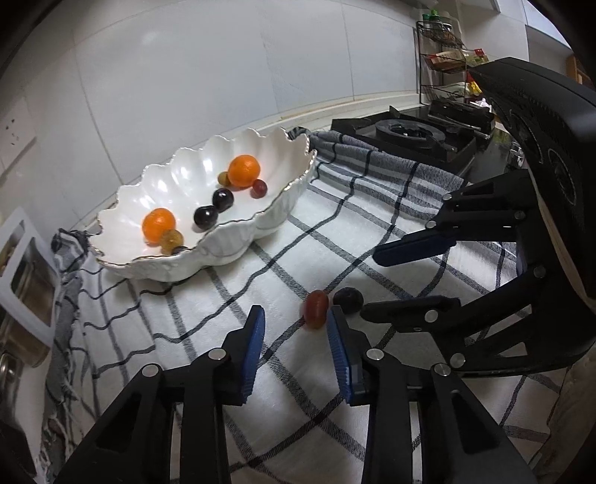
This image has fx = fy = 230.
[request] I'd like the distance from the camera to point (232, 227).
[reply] 15 cm or so.
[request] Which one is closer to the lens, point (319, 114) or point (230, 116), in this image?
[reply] It's point (230, 116).
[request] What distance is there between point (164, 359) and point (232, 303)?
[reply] It comes to 8 cm.
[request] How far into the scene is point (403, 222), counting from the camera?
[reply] Roughly 22 cm.
